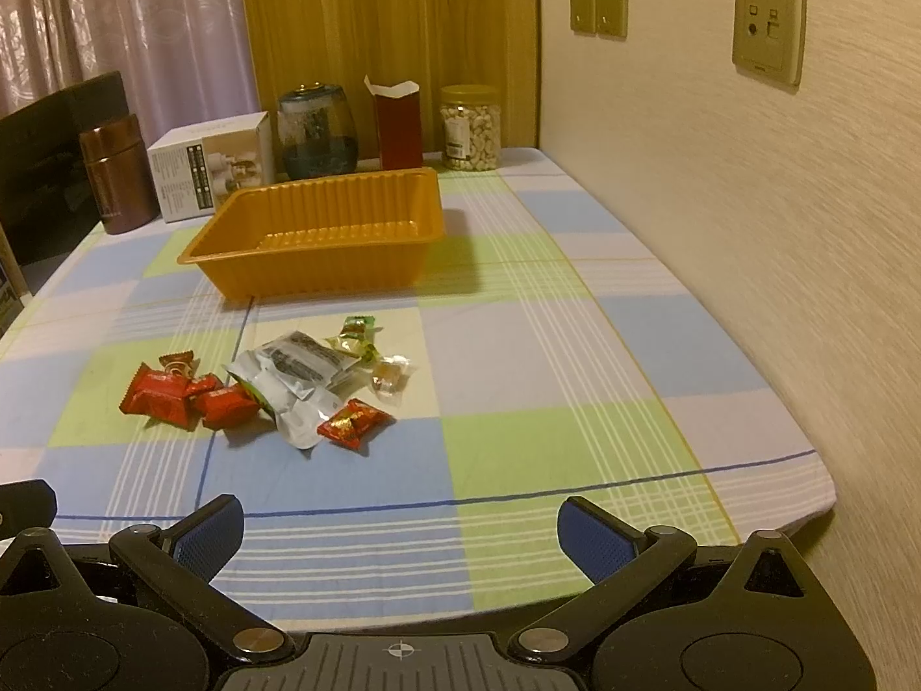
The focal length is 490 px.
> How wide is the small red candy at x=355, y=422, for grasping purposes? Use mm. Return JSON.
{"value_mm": 38}
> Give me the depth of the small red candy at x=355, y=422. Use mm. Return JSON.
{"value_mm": 333}
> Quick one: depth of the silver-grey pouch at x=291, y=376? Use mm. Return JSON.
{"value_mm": 361}
